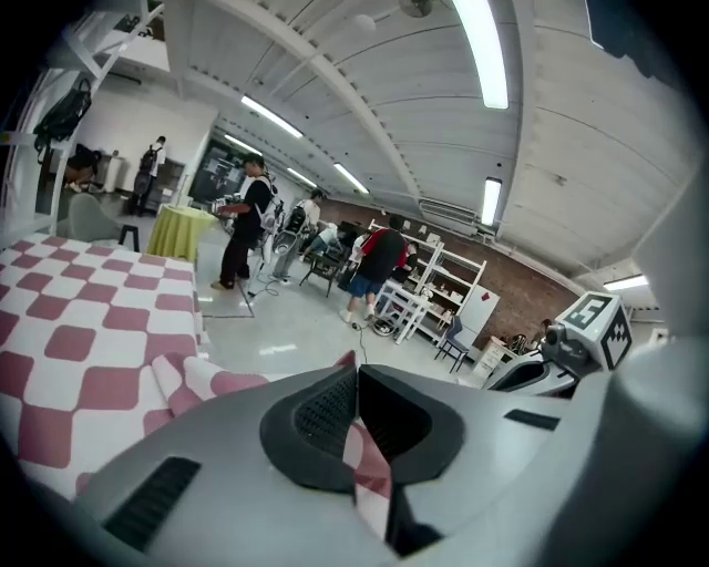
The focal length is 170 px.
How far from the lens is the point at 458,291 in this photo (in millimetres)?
3437

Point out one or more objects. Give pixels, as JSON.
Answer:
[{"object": "spread cloth", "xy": [78, 353]}]

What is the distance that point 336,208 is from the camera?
5.336 metres

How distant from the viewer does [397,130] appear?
192.0 cm

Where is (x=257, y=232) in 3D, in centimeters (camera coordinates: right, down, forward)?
(-104.5, -54.4, 161.8)

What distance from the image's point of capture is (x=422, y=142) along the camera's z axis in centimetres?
193.7

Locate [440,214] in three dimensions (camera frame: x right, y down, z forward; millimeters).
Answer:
(1957, -1560, 3429)

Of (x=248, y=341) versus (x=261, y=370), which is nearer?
(x=261, y=370)

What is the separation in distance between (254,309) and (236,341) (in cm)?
55.5

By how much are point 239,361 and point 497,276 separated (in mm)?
4609

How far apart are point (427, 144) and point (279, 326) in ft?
10.194

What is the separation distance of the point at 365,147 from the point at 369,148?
0.293 ft

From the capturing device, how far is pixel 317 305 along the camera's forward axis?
8.317 feet

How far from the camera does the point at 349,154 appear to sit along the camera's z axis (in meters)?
3.176

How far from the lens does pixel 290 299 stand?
7.435 feet

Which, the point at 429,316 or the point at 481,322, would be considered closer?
the point at 481,322

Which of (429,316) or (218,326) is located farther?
(429,316)

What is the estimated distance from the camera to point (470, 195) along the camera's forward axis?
2.551 meters
